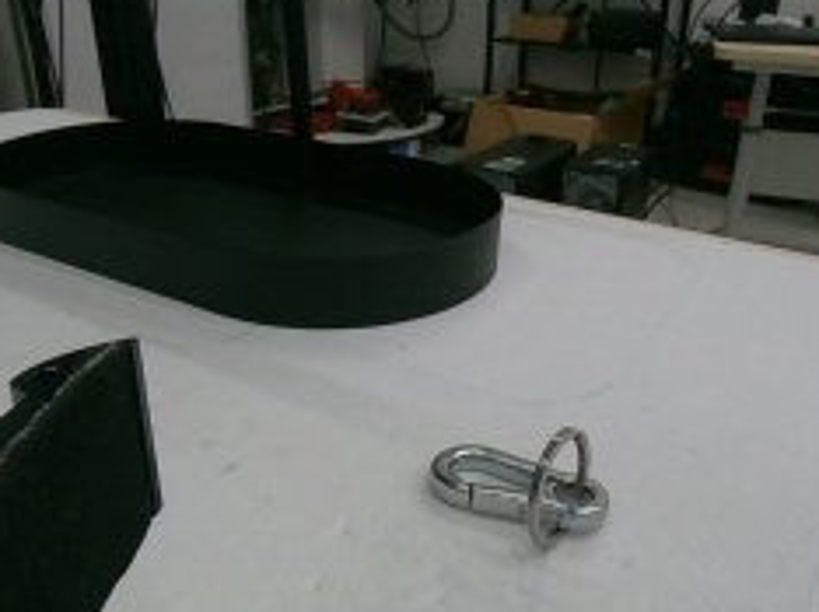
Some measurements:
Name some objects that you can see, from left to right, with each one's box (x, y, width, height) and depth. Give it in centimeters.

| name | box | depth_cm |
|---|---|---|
| silver metal carabiner | [430, 427, 179, 122] | 21.2 |
| cardboard box | [466, 77, 202, 77] | 248.5 |
| cardboard box | [511, 14, 67, 28] | 303.6 |

